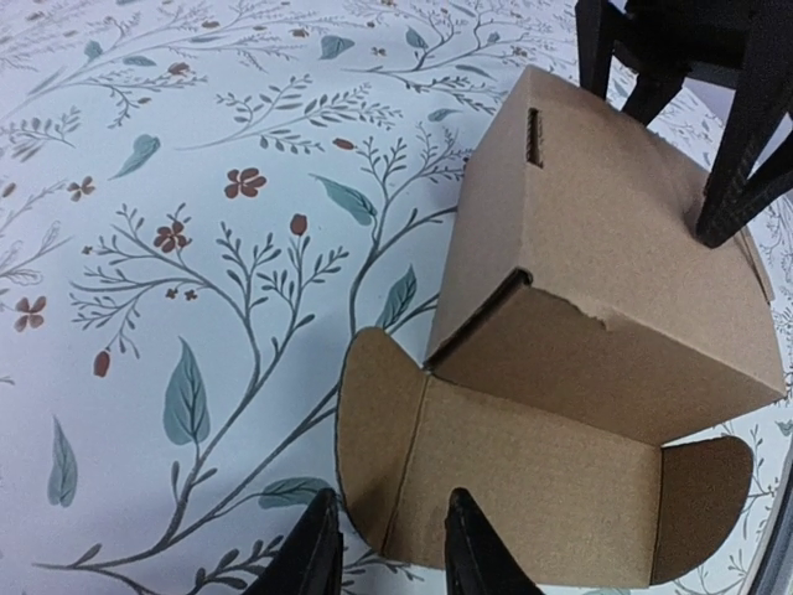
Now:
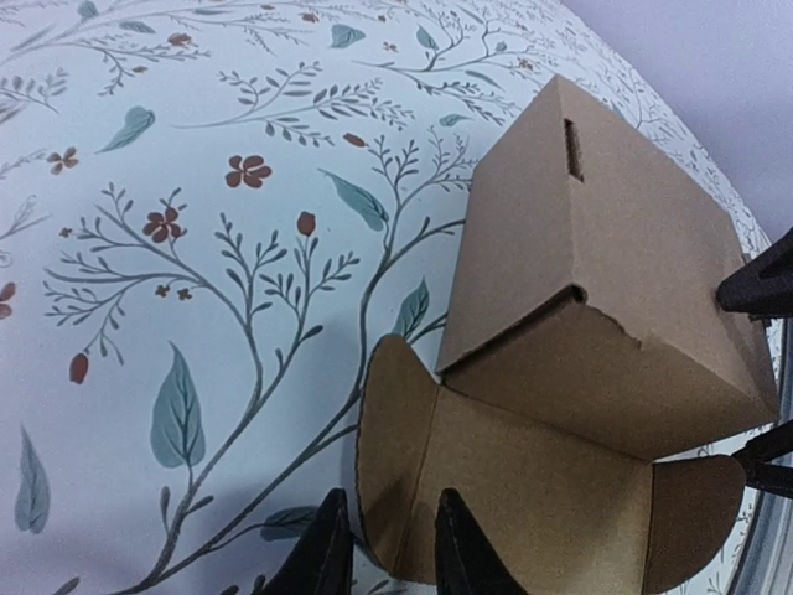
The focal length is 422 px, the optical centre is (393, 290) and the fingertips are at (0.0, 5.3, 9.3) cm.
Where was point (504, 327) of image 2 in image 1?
[470, 314]
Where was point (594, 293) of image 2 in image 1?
[541, 275]
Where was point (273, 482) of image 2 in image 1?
[270, 456]
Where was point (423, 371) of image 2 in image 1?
[406, 360]
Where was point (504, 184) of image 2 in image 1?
[485, 172]
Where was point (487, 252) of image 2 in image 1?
[468, 237]
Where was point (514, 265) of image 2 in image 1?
[484, 251]
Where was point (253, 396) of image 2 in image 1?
[252, 379]
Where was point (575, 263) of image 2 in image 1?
[523, 247]
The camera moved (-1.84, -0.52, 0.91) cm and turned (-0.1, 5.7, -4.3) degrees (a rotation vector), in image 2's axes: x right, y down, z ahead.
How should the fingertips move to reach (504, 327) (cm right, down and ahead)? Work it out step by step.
Same point in image 1: (470, 314)
Lens distortion: small
With the camera's turn undone = (470, 314) rotated by (0.1, -5.7, 4.3) degrees = (425, 317)
Disparity in x = 425 - 504 = -79 px
Pixels from centre = 425 - 393 = 32 px
Depth = (focal length × move right - pixels from centre × move ahead) / disparity = (422 × (-1.84) - 32 × 0.91) / (-79) = (-776.48 - 29.12) / (-79) = -805.6 / (-79) = 10.2 cm
Right of the camera = (x - centre x) × depth / focal length = (504 - 393) × 10.2 / 422 = 2.7 cm
Down from the camera = (y - centre y) × depth / focal length = (327 - 290) × 10.2 / 422 = 0.9 cm
Offset = (right, down, depth) - fingertips = (2.7, 0.9, 10.2) - (0.0, 5.3, 9.3) = (2.7, -4.4, 0.9) cm
Would closing now pinch that exact spot? no
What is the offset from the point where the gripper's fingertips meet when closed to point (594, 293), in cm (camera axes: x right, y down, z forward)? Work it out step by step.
Same point in image 1: (541, 275)
Lens distortion: too large to triangulate
Depth ≈ 8.2 cm
Right of the camera ≈ 4.2 cm
Down from the camera ≈ 0.1 cm
Offset = (right, down, depth) - fingertips = (4.2, 0.1, 8.2) - (0.0, 5.3, 9.3) = (4.2, -5.2, -1.1) cm
Would closing now pinch that exact spot? no
